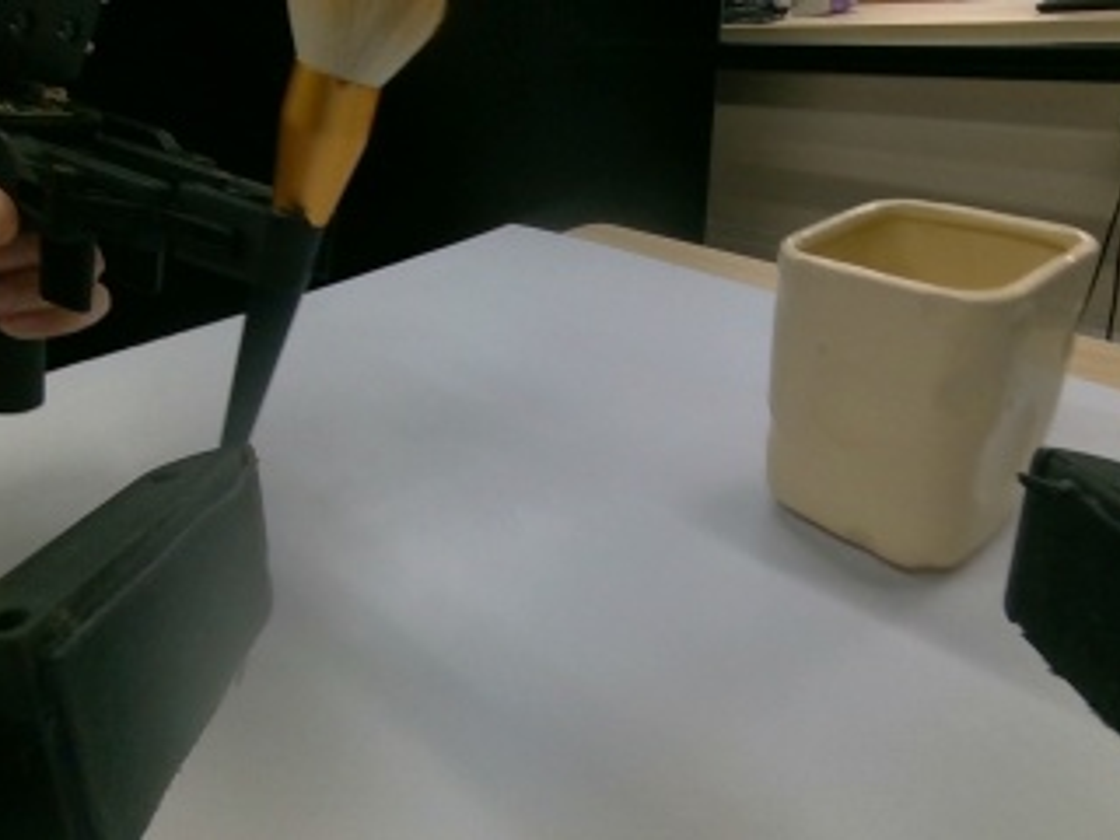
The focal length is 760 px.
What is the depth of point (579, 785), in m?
0.212
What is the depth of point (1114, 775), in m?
0.200
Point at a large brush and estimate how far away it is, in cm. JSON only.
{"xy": [358, 36], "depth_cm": 20.0}
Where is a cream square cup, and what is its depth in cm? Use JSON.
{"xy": [929, 288], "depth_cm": 21.9}
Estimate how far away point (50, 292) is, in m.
0.237
